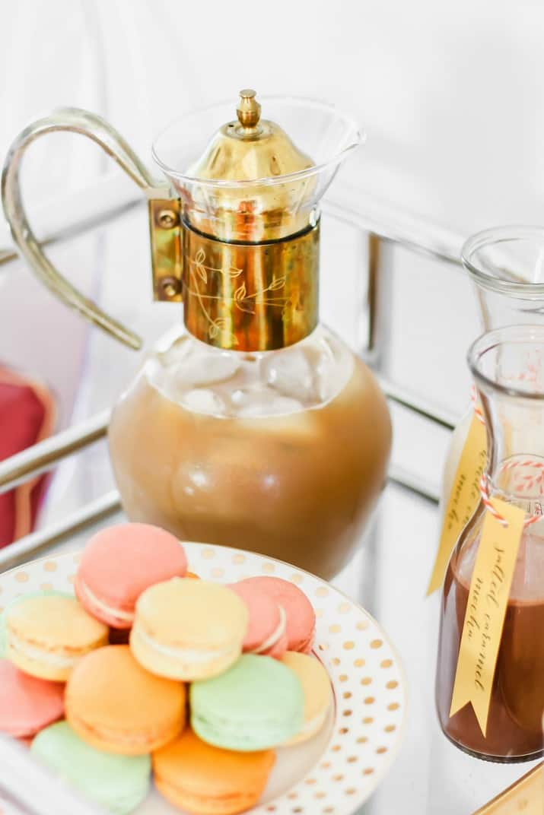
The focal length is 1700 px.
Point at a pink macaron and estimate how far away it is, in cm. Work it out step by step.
Position in the image: (125, 569)
Edges: (82, 604), (170, 533)
Size in the image = sqrt((170 - 82)**2 + (604 - 533)**2) = 113 px
Physical size ~ 4.4 cm
Distance = focal length * physical size / size in the image = 1700 * 4.4 / 113 = 66.2 cm
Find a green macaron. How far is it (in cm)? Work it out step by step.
Position in the image: (248, 705)
Edges: (191, 717), (303, 693)
Size in the image = sqrt((303 - 191)**2 + (717 - 693)**2) = 115 px
Physical size ~ 4.2 cm
Distance = focal length * physical size / size in the image = 1700 * 4.2 / 115 = 62.1 cm
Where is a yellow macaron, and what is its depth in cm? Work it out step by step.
Position in the image: (189, 629)
Edges: (131, 637), (247, 620)
Size in the image = sqrt((247 - 131)**2 + (637 - 620)**2) = 117 px
Physical size ~ 4.3 cm
Distance = focal length * physical size / size in the image = 1700 * 4.3 / 117 = 62.5 cm
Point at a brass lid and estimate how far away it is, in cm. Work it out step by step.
Position in the image: (252, 166)
Edges: (247, 241), (253, 91)
Size in the image = sqrt((253 - 247)**2 + (241 - 91)**2) = 150 px
Physical size ~ 6.4 cm
Distance = focal length * physical size / size in the image = 1700 * 6.4 / 150 = 72.5 cm
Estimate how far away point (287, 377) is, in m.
0.769
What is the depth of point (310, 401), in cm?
76.5
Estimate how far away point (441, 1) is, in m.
0.935
